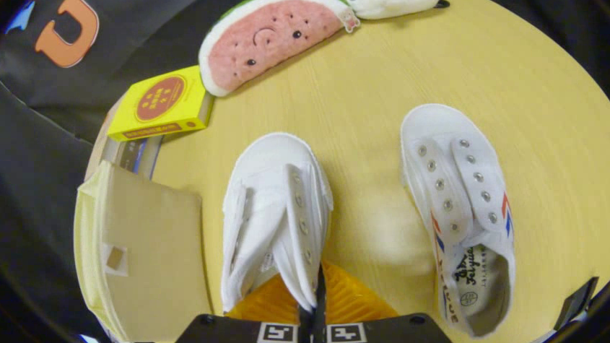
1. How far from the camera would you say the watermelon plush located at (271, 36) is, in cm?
Roughly 29.8cm
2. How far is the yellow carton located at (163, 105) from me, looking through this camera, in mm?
Roughly 381mm
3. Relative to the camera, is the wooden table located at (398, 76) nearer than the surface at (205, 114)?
Yes
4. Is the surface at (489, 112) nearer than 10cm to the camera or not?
No
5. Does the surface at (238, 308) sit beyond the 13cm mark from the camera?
No
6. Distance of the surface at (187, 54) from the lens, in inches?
Roughly 21.6in
